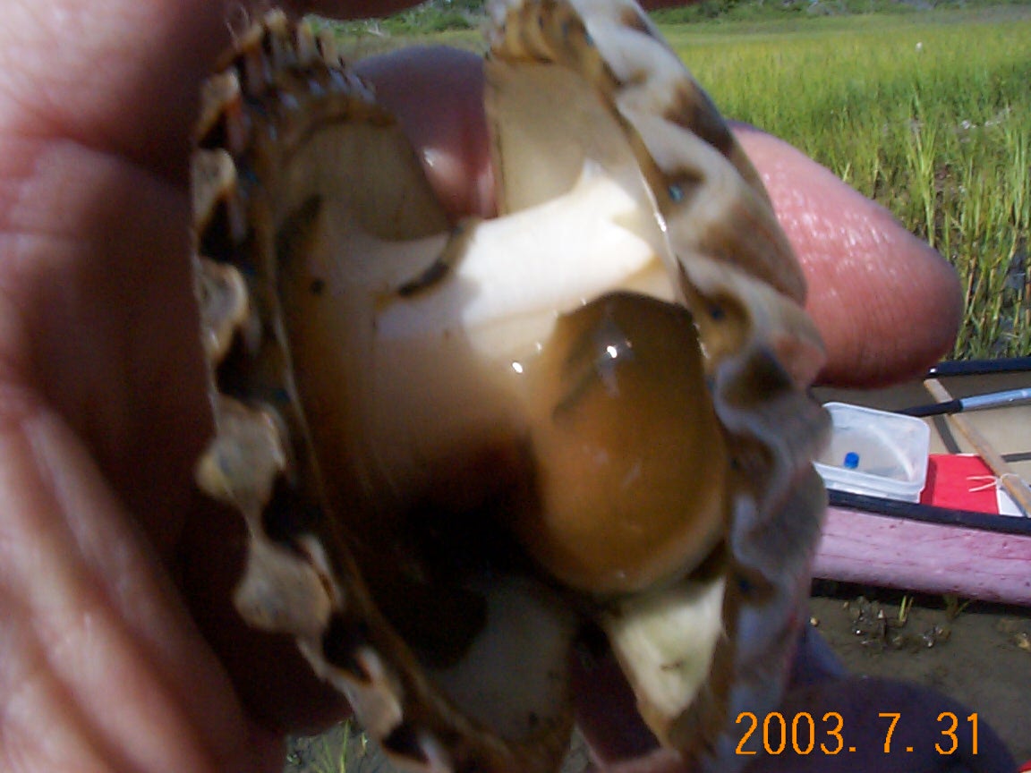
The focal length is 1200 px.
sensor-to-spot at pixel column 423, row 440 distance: 1.67m
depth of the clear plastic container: 3.60m
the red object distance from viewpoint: 3.62m
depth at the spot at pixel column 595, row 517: 1.62m
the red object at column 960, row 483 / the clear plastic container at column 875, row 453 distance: 0.28m
